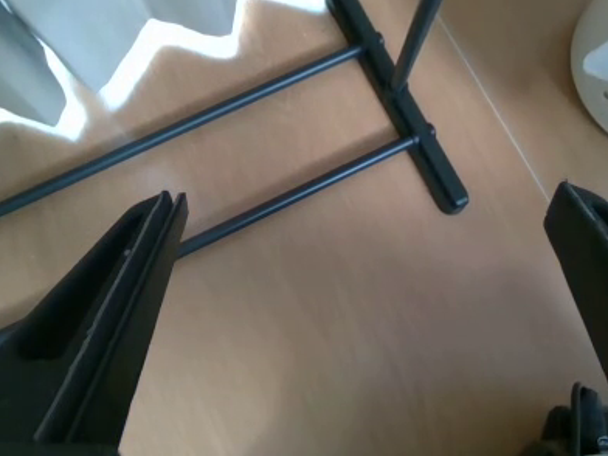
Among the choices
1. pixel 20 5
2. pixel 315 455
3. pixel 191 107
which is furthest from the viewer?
pixel 191 107

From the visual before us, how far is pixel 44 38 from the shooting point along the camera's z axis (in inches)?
22.66

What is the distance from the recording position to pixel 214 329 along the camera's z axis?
697mm

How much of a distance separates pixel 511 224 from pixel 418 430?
321mm

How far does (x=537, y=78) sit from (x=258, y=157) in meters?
0.452

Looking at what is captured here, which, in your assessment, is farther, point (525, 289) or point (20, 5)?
point (525, 289)

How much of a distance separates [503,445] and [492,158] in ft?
1.334

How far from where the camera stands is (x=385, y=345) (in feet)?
2.281

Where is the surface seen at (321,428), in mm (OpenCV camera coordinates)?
(24, 267, 673)

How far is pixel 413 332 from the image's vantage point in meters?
0.699

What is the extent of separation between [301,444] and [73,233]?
0.425 metres

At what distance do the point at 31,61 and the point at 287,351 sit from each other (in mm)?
484

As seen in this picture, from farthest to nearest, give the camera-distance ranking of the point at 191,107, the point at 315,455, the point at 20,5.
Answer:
the point at 191,107, the point at 315,455, the point at 20,5

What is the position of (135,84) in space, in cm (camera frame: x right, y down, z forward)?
(-24.9, -21.4, 76.5)

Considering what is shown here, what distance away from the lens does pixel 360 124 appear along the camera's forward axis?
2.480 ft

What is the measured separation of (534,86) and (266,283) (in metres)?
0.512

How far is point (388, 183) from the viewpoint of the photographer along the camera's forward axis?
739 millimetres

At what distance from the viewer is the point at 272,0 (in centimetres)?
79.4

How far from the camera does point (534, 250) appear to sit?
2.371 ft

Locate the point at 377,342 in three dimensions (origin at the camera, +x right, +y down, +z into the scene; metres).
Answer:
(0.102, 0.157, 0.696)

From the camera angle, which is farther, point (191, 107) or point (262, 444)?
point (191, 107)

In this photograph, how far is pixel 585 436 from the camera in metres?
0.467
